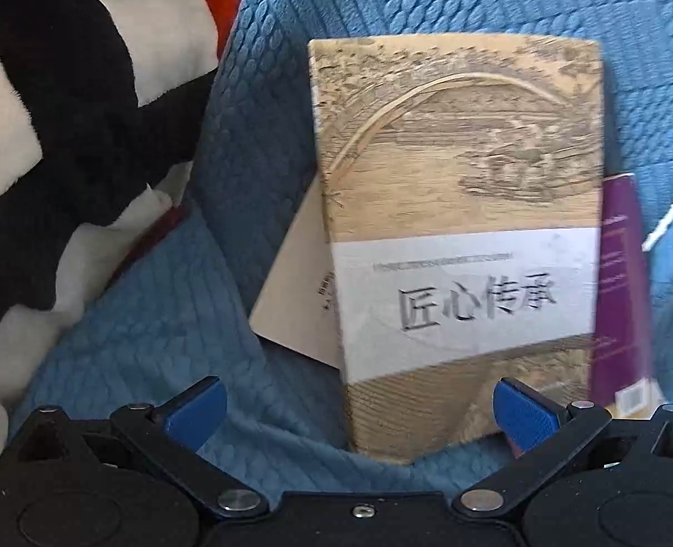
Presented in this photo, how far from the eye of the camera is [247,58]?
0.866 feet

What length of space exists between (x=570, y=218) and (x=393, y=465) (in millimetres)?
203

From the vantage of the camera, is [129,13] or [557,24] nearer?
[129,13]

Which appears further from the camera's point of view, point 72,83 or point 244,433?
point 244,433

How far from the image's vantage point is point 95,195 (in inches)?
8.06

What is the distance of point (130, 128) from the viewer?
0.702 ft

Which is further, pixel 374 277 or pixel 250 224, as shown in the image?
pixel 250 224

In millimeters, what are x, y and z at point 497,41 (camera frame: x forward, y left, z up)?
(230, -104, 154)

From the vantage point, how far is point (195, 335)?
0.245 m

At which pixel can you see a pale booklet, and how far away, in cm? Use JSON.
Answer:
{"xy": [301, 296], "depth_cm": 28.2}

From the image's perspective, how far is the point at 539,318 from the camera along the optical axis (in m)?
0.266

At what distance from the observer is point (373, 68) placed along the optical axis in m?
0.245

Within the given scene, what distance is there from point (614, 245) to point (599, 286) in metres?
0.033

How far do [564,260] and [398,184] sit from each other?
13.1cm

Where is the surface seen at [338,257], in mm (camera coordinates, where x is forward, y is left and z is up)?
(248, -1, 9)

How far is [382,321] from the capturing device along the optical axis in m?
0.249

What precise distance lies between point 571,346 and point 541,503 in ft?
0.852

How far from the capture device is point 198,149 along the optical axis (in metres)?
0.307
